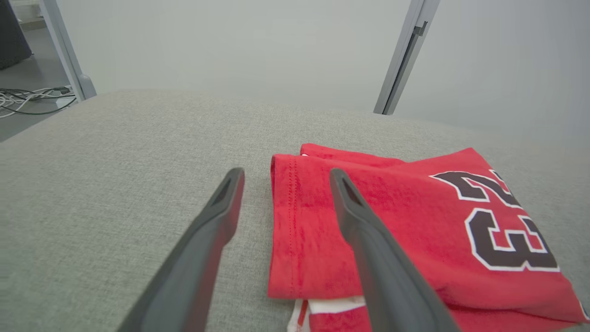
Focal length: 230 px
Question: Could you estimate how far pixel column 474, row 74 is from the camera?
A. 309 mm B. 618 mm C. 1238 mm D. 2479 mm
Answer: B

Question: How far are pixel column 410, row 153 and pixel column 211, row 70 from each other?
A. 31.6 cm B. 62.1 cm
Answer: B

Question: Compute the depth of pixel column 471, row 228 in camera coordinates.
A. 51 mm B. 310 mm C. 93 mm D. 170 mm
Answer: D

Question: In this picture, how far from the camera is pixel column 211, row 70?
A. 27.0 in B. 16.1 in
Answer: A

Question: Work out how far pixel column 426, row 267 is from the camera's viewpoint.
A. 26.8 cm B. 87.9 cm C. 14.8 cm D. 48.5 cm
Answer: C

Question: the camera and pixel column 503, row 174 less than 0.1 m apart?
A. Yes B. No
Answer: B

